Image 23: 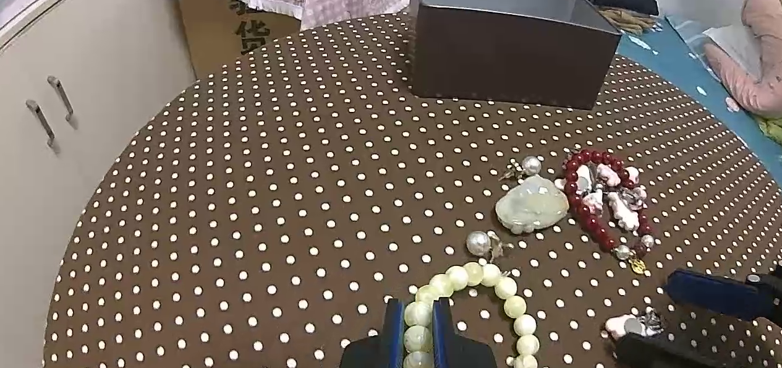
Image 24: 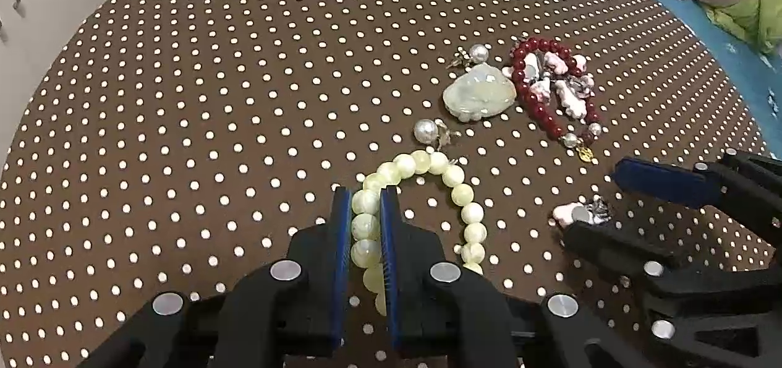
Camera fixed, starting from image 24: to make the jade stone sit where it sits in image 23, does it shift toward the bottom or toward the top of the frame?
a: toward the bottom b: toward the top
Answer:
a
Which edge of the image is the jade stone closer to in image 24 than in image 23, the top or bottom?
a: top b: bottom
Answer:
a
